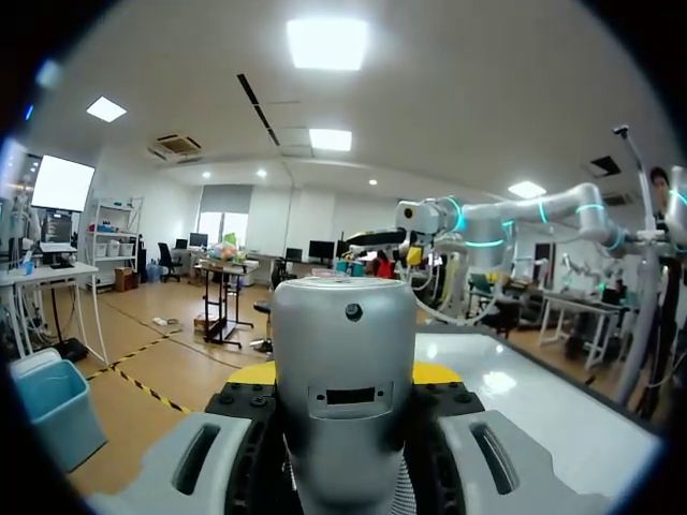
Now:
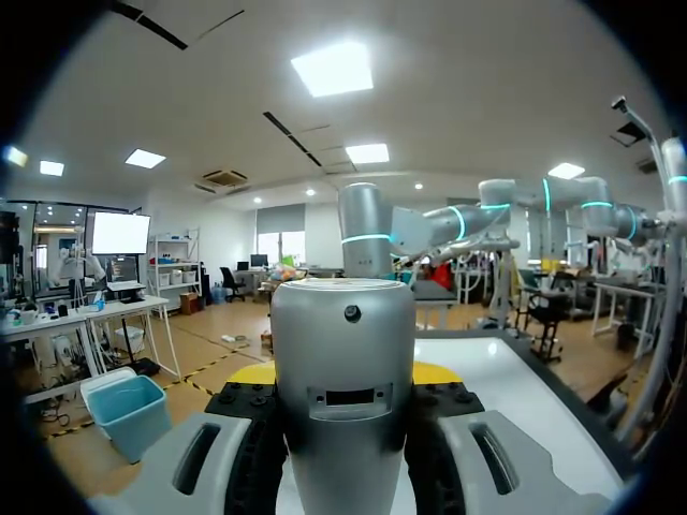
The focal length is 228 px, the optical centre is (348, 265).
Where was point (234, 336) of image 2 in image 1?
[166, 319]
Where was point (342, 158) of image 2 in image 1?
[303, 140]
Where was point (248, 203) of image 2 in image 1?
[196, 176]
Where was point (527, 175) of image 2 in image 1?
[484, 186]
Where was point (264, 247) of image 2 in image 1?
[205, 226]
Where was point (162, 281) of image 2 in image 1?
[99, 251]
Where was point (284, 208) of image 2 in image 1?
[232, 187]
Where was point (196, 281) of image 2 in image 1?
[133, 255]
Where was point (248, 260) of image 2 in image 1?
[187, 238]
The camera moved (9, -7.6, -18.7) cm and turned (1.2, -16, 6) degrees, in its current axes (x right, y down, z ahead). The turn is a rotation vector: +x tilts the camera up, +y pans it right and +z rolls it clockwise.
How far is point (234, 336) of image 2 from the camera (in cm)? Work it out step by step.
Match in image 1: (166, 319)
Lens distortion: too large to triangulate
Depth ≈ 269.6 cm
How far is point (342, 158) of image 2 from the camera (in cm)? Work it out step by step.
Match in image 1: (303, 140)
Lens distortion: too large to triangulate
Depth ≈ 334.1 cm
